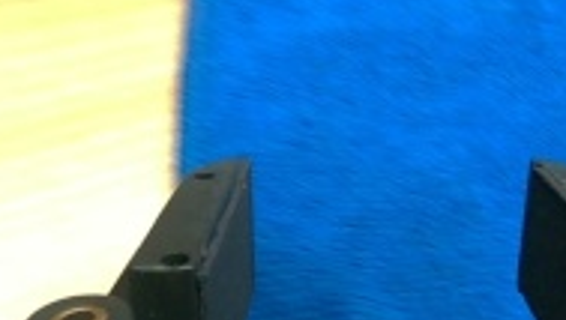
Operator: how far away is the spot at (x=199, y=40) from the camera in this shot
Robot: About 17.8cm
Operator: At what distance from the camera does the spot at (x=387, y=207) appear?
Robot: About 15.5cm
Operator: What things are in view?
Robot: Blue cloth, pale surface, black gripper fingers
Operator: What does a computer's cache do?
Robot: Keeps often-used data quickly accessible
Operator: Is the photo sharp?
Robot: No, it is blurry, especially the background beyond the gripper.
Operator: Check if the blue cloth at pixel (x=531, y=52) is closer to camera than the spot at (x=175, y=136). Answer yes or no.
Robot: No
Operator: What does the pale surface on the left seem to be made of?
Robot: Light wood, or something wood-like
